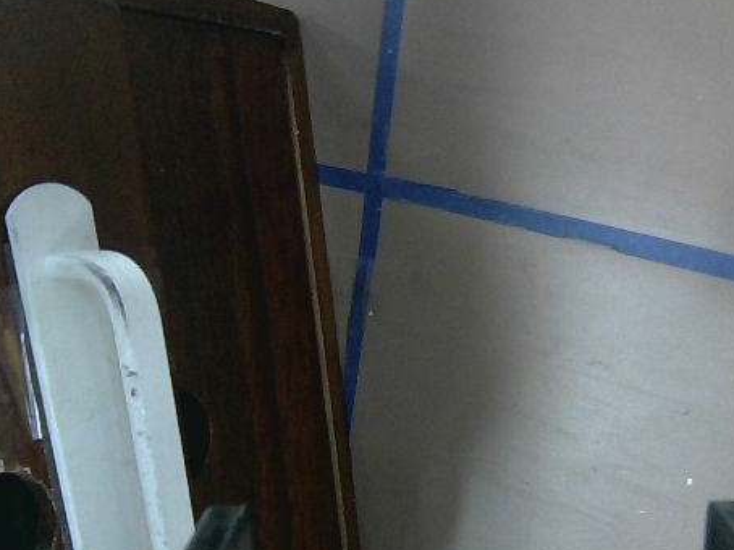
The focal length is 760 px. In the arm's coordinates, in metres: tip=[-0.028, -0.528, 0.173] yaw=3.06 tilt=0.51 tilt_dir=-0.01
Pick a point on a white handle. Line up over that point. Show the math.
White handle: pixel (89, 300)
Spot straight below the gripper: (670, 337)
Gap right in the picture ≈ -0.136 m
Gap up in the picture ≈ 0.033 m
Picture right, in the arm's axes = (cos(yaw), sin(yaw)) = (cos(3.06), sin(3.06)) = (-0.997, 0.082)
Picture up, in the arm's axes = (-sin(yaw), cos(yaw)) = (-0.082, -0.997)
Move = gap right × picture right + gap up × picture up = -0.136 × (-0.997, 0.082) + 0.033 × (-0.082, -0.997) = (0.133, -0.044) m
New position = tip + move = (-0.028, -0.528) + (0.133, -0.044) = (0.105, -0.572) m
Distance to move = √(0.133² + (-0.044)²) = 0.140 m
Lined up to begin with (within 0.02 m)? 0.140 ≥ 0.02, so no
